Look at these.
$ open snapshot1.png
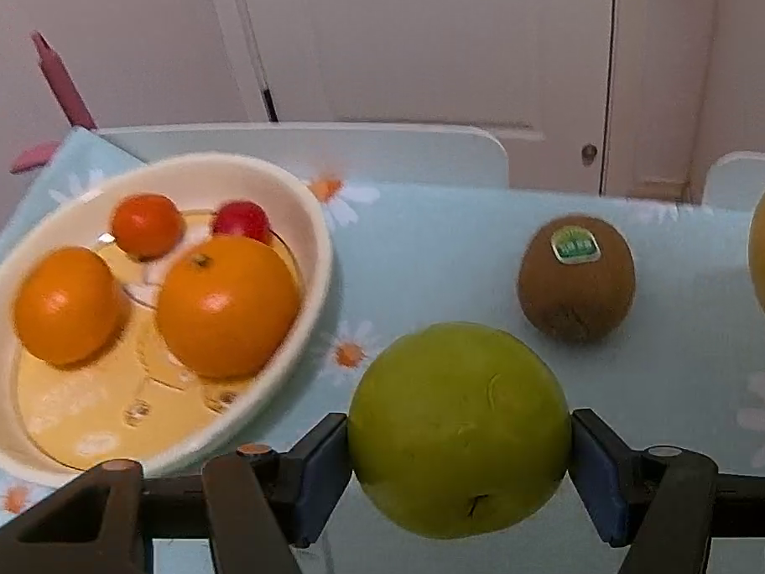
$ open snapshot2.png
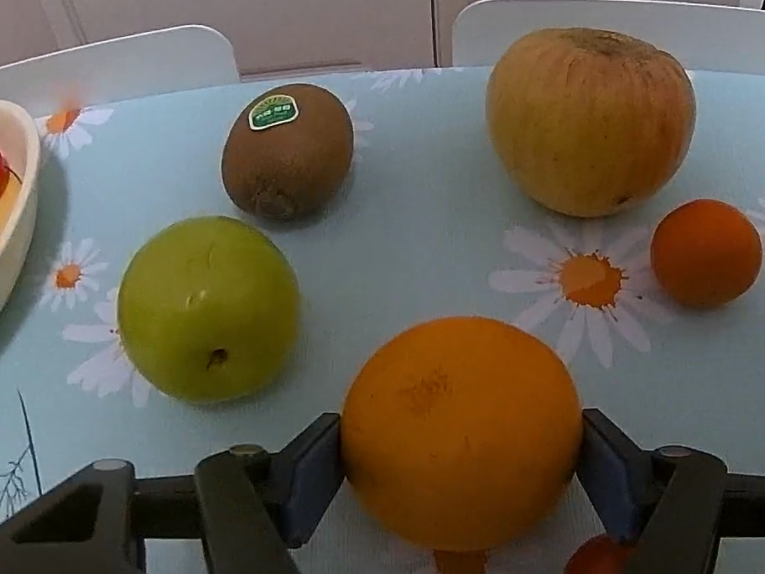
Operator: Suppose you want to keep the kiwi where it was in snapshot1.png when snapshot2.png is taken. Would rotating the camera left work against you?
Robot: no
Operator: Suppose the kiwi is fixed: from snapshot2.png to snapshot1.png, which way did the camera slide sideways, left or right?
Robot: left
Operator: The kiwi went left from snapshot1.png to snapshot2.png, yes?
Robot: yes
